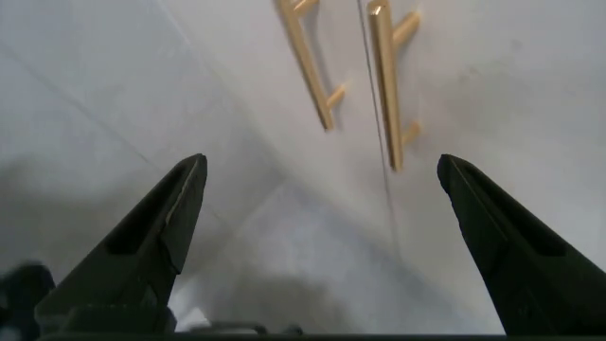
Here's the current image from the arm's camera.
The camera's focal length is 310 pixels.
Seen from the camera, the spot at (507, 136) lies at a depth of 20 cm.
Looking at the spot at (314, 80) and the spot at (91, 60), the one further back is the spot at (91, 60).
As for the spot at (302, 196) and the spot at (194, 107), the farther away is the spot at (302, 196).
The spot at (302, 196) and the spot at (91, 60) sit about 61 cm from each other.
Looking through the camera, the spot at (512, 93) is about 17 cm away.
In camera coordinates, the spot at (128, 183) has a depth of 62 cm.
